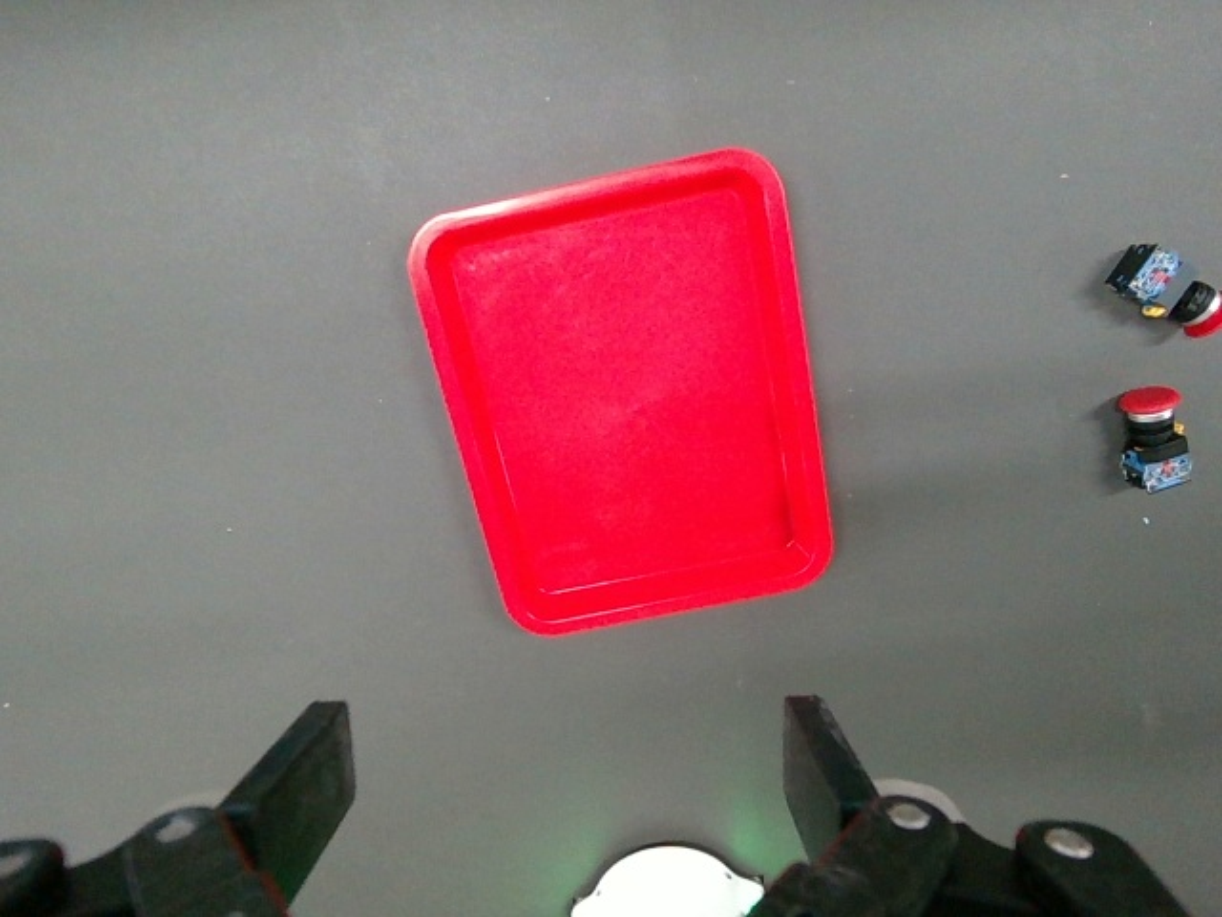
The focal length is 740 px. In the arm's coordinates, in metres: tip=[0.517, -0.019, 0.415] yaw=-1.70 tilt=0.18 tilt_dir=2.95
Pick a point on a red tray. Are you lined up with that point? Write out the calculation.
Red tray: pixel (613, 316)
Spot straight below the gripper: (608, 401)
Offset right in the picture ≈ 0.006 m
Offset up in the picture ≈ 0.064 m
Picture right, in the arm's axes = (cos(yaw), sin(yaw)) = (cos(-1.70), sin(-1.70)) = (-0.129, -0.992)
Picture up, in the arm's axes = (-sin(yaw), cos(yaw)) = (0.992, -0.129)
Move = offset right · picture right + offset up · picture up = 0.006 · (-0.129, -0.992) + 0.064 · (0.992, -0.129) = (0.063, -0.014) m
New position = tip + move = (0.517, -0.019) + (0.063, -0.014) = (0.580, -0.033) m
Distance to move = √(0.063² + (-0.014)²) = 0.065 m
Lined up (within 0.02 m)? 0.065 ≥ 0.02, so no
